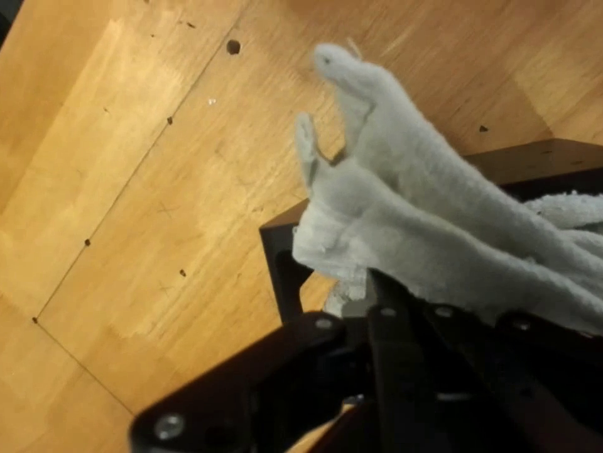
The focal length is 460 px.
Input: Does pixel (135, 337) sit beyond the 180 millimetres mark from the camera? Reply YES or NO.
Output: YES
Input: Does pixel (465, 43) sit beyond the 160 millimetres mark from the camera? Reply YES or NO.
Output: YES
Input: Does pixel (206, 155) sit beyond the 600 millimetres mark from the camera? Reply YES or NO.
Output: NO
Input: Does pixel (198, 271) sit beyond the 200 millimetres mark from the camera? Reply YES or NO.
Output: YES
Input: Does pixel (52, 304) sit beyond the 800 millimetres mark from the camera? Reply YES or NO.
Output: NO
Input: Does pixel (443, 28) sit beyond the 100 millimetres mark from the camera? Reply YES or NO.
Output: YES
Input: Next, the distance between pixel (198, 271) and pixel (52, 304). Give it in mm. Just the number.
Output: 150
